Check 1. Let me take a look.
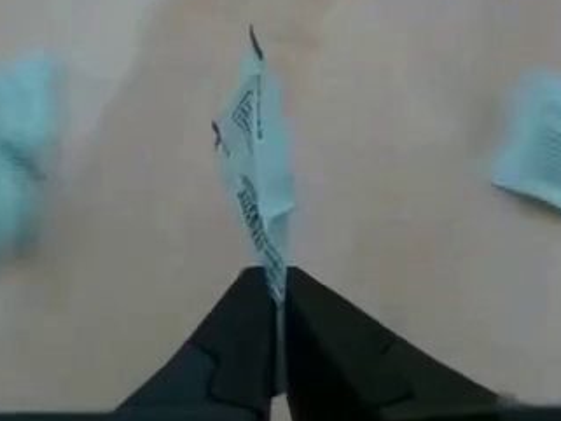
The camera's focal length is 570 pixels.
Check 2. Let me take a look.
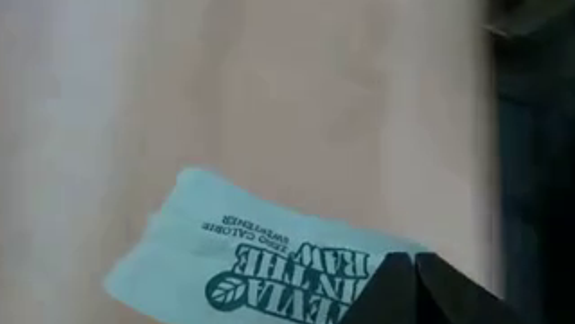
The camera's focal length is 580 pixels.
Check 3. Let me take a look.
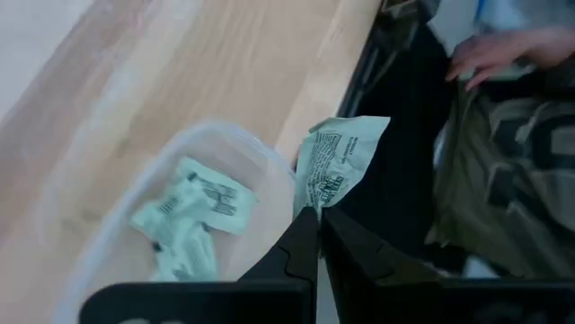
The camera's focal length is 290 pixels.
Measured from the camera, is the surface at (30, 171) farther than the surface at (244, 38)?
Nope
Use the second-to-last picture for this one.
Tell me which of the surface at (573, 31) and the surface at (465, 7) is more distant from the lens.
surface at (465, 7)
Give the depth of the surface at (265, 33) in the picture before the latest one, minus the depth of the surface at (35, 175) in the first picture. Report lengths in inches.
3.0
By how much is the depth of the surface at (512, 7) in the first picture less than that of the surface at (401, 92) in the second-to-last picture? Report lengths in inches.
1.4
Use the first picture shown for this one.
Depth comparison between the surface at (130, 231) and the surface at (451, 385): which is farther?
surface at (130, 231)
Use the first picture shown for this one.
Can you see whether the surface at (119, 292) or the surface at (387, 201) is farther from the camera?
surface at (387, 201)
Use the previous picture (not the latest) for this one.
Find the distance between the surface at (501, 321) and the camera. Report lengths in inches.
2.9
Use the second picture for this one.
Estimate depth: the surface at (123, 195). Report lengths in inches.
7.2
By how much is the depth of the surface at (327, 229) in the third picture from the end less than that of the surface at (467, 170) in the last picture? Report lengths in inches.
16.2
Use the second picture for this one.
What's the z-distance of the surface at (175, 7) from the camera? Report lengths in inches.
8.0
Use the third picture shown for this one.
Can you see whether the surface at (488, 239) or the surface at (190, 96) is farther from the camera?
surface at (488, 239)
